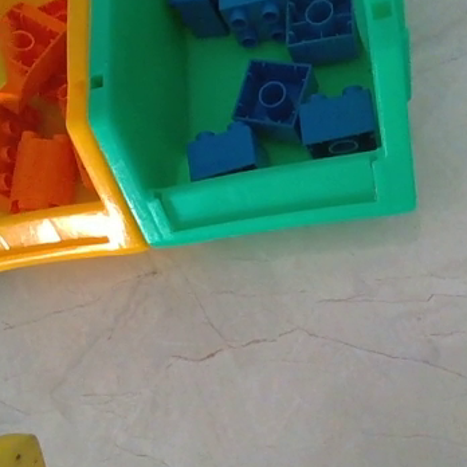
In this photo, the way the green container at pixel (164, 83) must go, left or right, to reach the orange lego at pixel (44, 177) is left.
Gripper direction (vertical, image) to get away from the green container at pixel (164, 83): down.
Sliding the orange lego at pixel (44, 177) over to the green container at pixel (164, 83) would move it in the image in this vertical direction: up.
